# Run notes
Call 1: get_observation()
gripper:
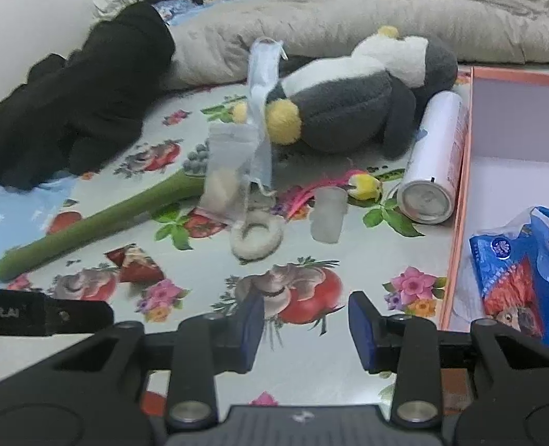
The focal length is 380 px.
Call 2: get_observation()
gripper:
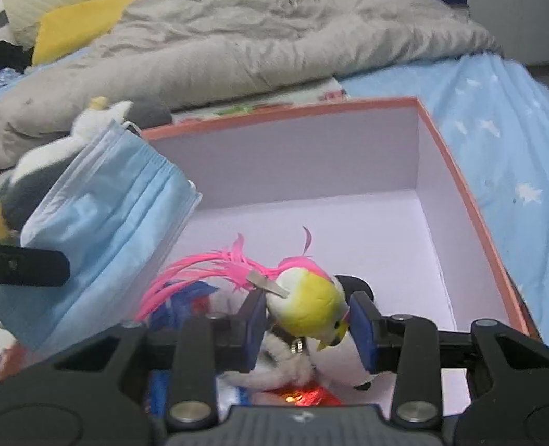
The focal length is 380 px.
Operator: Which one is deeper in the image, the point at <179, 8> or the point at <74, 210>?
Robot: point at <179, 8>
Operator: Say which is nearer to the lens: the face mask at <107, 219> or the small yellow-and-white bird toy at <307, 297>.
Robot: small yellow-and-white bird toy
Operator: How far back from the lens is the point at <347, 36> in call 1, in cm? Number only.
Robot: 63.4
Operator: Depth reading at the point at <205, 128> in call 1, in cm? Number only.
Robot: 62.9
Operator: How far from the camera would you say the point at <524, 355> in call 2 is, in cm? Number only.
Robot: 7.0
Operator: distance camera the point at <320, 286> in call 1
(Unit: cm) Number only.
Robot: 35.8
